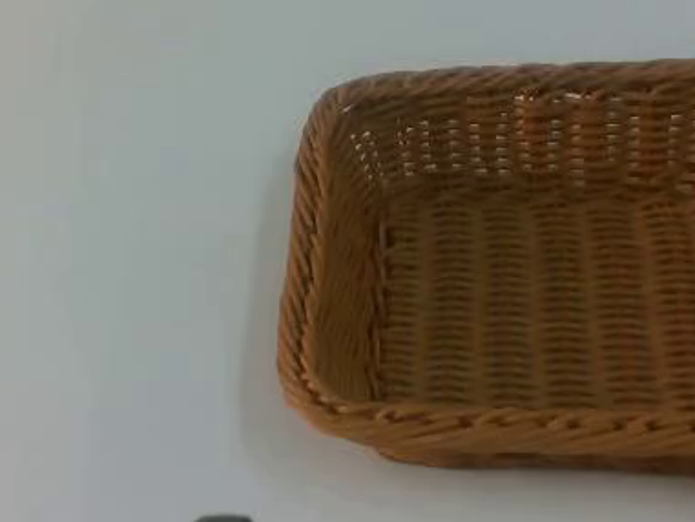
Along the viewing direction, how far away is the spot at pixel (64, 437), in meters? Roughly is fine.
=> 0.47 meters.
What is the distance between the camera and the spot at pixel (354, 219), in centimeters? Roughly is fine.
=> Looks like 50 centimeters.
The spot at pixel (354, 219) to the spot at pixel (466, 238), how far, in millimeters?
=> Roughly 54 millimeters in a straight line.
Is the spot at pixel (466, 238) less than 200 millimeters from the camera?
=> Nope.
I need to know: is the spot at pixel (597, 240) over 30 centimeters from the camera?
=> Yep.
